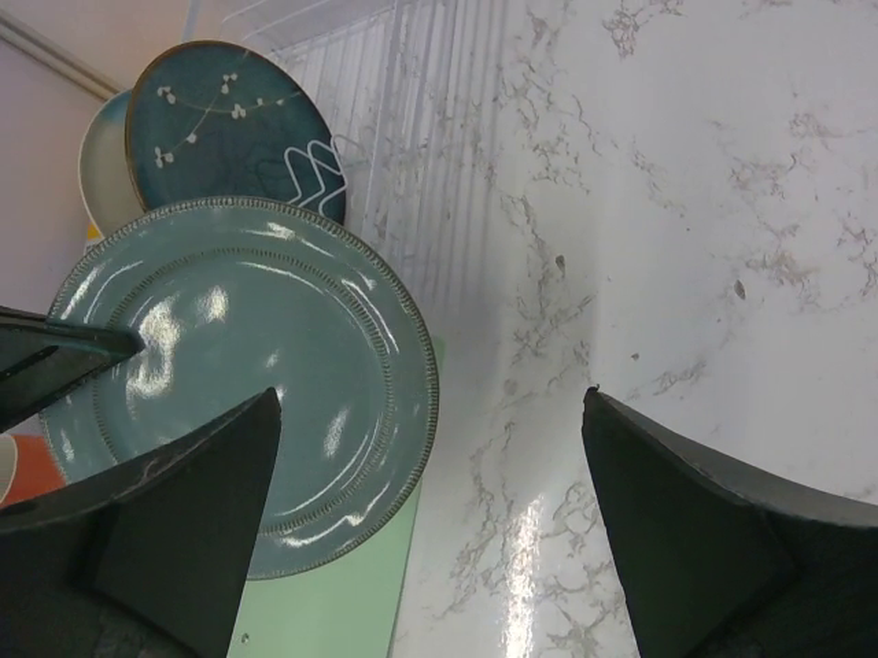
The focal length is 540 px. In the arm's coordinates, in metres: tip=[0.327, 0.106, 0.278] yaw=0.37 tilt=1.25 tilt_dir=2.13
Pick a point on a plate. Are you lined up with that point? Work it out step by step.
Plate: pixel (248, 295)
Going straight down, the gripper lands at: (624, 468)
Offset right in the picture ≈ -0.152 m
Offset up in the picture ≈ 0.088 m
Picture right, in the arm's axes = (cos(yaw), sin(yaw)) = (cos(0.37), sin(0.37)) = (0.932, 0.362)
Picture up, in the arm's axes = (-sin(yaw), cos(yaw)) = (-0.362, 0.932)
Move = offset right · picture right + offset up · picture up = -0.152 · (0.932, 0.362) + 0.088 · (-0.362, 0.932) = (-0.174, 0.027) m
Goal = tip + move = (0.327, 0.106) + (-0.174, 0.027) = (0.153, 0.133) m
Distance to move = √((-0.174)² + 0.027²) = 0.176 m
Lined up (within 0.02 m)? 0.176 ≥ 0.02, so no
